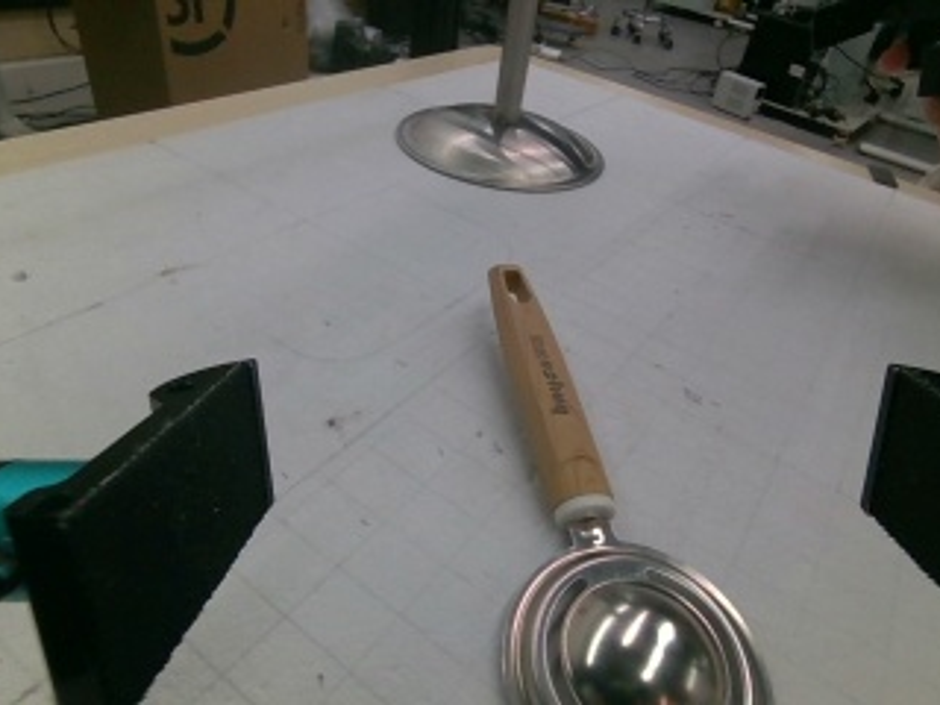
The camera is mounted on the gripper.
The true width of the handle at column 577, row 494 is 2.0 centimetres.
